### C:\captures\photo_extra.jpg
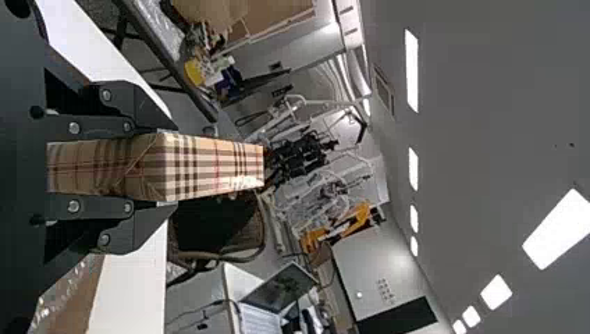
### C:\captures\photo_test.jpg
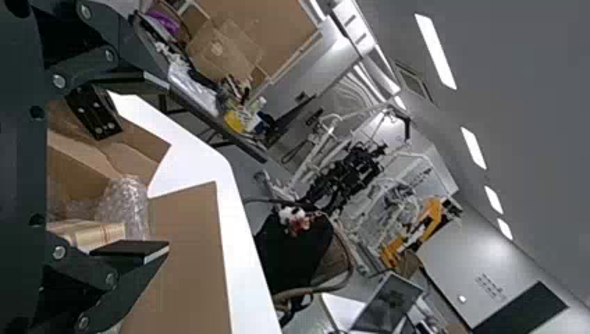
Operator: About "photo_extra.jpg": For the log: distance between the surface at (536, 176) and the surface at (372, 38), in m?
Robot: I get 3.46 m.
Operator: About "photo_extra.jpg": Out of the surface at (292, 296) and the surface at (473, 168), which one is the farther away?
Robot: the surface at (473, 168)
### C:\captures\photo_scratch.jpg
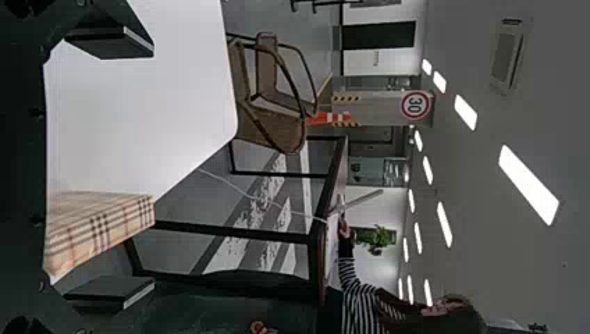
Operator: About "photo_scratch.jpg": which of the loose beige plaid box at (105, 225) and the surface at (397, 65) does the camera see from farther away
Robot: It would be the surface at (397, 65).
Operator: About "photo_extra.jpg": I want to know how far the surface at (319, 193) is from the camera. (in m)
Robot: Depth: 4.26 m.
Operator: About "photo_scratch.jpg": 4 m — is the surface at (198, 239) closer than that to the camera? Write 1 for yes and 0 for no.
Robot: 1
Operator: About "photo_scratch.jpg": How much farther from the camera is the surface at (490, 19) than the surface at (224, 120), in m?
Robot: The gap is 3.49 m.
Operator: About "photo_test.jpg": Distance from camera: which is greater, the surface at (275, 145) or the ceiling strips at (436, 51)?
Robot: The surface at (275, 145) is the farther one.
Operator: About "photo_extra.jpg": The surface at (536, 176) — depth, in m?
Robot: I'd estimate 2.52 m.
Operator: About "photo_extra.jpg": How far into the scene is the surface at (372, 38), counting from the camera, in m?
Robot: The camera is 5.05 m from the surface at (372, 38).
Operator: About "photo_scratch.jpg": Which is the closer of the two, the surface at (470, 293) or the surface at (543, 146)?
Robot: The surface at (543, 146) is in front.
